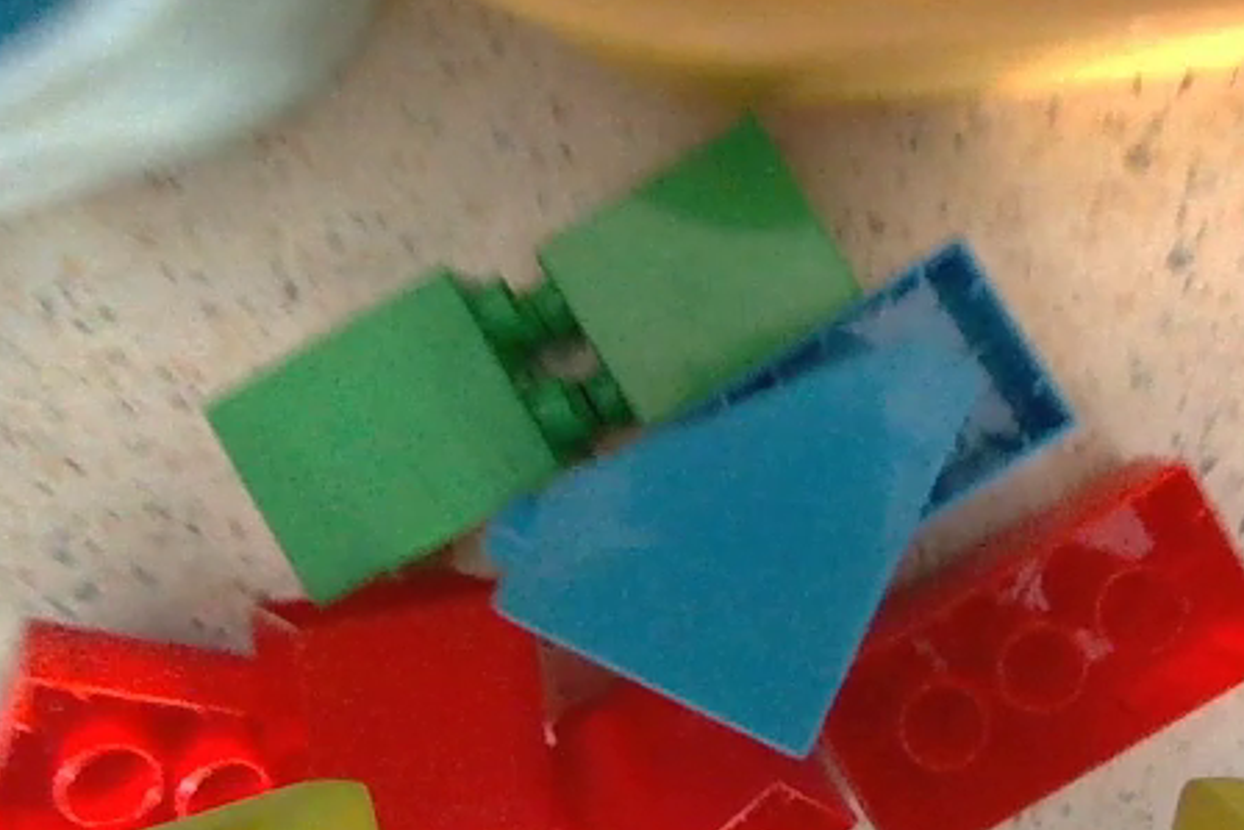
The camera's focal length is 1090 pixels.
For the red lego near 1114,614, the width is 3.4 centimeters.
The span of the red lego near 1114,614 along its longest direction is 6.3 centimeters.
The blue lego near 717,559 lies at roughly 11.9 centimeters from the camera.
